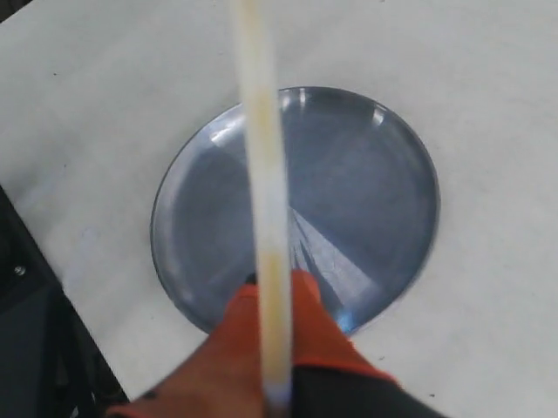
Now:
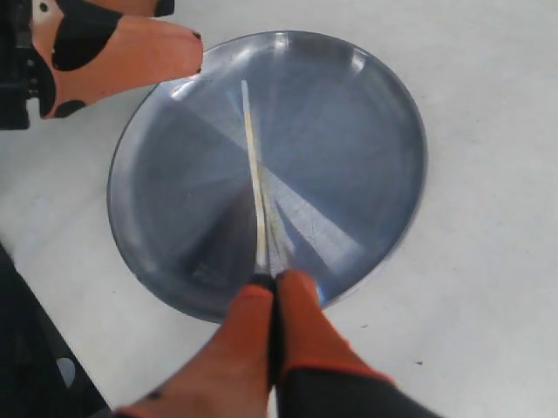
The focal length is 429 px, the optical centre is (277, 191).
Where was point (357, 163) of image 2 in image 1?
[375, 207]
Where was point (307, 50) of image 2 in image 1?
[332, 105]
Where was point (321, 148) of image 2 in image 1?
[343, 192]
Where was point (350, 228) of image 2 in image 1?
[368, 266]
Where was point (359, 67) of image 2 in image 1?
[379, 121]
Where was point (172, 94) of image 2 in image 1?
[211, 139]
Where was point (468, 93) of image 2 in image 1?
[478, 147]
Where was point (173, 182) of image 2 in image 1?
[208, 219]
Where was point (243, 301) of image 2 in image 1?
on the gripper
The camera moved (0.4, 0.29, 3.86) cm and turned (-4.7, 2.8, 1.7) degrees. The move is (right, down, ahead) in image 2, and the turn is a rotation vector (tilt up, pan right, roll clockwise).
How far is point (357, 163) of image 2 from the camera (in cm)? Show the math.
Match in image 1: (375, 207)
Lens distortion: small
Without the rotation = (375, 207) rotated by (4.7, -2.8, -1.7) degrees = (353, 169)
Shift in y = 169 - 163 = 6 px, too small to triangulate
Depth ≈ 34.2 cm
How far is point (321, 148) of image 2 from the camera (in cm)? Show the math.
Match in image 1: (343, 192)
Lens distortion: small
Without the rotation = (343, 192) rotated by (4.7, -2.8, -1.7) degrees = (321, 155)
Shift in y = 155 - 148 = 7 px, too small to triangulate
Depth ≈ 35.6 cm
